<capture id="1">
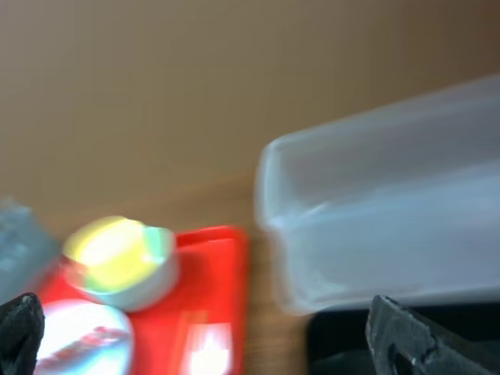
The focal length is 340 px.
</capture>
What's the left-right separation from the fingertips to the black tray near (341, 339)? 0.103 m to the right
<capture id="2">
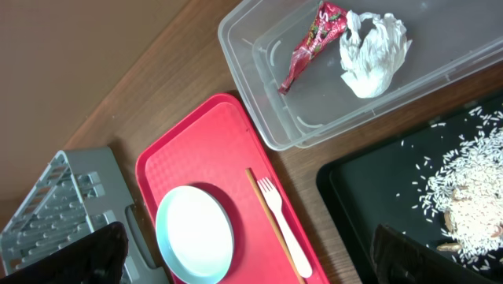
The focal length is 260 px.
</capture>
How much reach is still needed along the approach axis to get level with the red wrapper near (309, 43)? 0.309 m
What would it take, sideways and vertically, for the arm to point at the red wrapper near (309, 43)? 0.083 m to the right and 0.047 m up
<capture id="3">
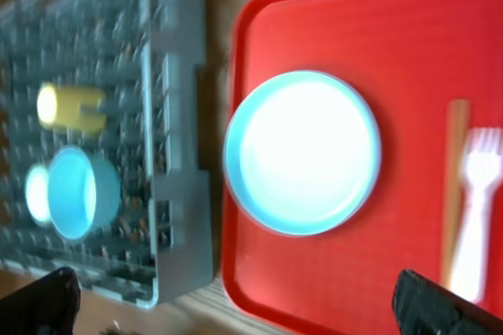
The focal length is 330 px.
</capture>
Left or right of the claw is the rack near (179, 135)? Left
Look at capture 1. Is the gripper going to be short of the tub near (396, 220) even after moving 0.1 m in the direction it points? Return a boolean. True
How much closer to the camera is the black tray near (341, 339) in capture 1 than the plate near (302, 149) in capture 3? 0.136 m
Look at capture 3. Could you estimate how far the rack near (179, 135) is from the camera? 0.434 m
